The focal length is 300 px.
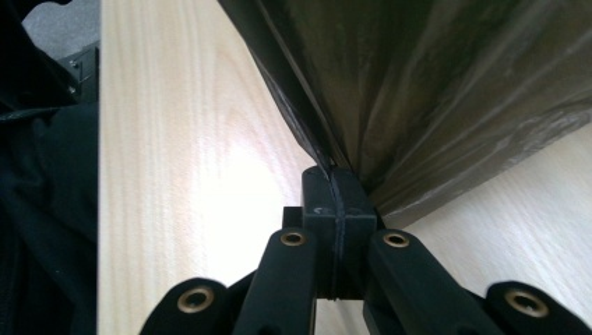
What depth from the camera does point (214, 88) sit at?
148 millimetres

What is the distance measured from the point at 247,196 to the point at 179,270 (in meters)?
0.037

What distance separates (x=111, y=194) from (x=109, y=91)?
2.47 inches

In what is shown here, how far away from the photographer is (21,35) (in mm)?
314

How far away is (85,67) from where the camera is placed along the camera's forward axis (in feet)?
3.844

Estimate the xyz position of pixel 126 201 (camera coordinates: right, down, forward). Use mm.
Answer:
(-73, 15, 130)

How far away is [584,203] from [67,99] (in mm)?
498

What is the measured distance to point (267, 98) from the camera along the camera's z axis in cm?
14.1

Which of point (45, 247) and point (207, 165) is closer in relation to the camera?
point (207, 165)

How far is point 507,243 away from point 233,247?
0.096 m

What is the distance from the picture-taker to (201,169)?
13.0 cm

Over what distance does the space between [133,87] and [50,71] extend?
298mm

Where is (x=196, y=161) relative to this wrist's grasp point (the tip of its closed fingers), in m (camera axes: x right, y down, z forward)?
(-0.052, -0.009, 0.020)

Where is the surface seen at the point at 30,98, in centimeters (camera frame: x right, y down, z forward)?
(-31.7, -8.2, 36.0)

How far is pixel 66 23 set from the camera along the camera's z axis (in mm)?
1355

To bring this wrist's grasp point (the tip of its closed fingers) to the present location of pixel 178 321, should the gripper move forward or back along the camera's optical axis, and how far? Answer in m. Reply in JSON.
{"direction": "back", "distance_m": 0.062}

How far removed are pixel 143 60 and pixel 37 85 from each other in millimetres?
288

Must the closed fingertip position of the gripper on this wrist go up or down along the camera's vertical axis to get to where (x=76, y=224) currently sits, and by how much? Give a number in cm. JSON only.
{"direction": "down", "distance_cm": 3.8}

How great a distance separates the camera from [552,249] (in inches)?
3.90

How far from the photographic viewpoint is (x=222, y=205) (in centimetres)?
12.1

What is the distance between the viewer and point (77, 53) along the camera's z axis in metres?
1.229

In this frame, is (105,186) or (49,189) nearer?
(105,186)

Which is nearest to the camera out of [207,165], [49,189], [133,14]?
[207,165]

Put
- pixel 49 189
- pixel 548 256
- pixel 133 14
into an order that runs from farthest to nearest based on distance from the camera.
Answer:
pixel 49 189 → pixel 133 14 → pixel 548 256

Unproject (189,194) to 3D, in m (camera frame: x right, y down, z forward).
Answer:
(-0.044, 0.011, 0.126)

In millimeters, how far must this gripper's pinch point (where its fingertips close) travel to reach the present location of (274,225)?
23
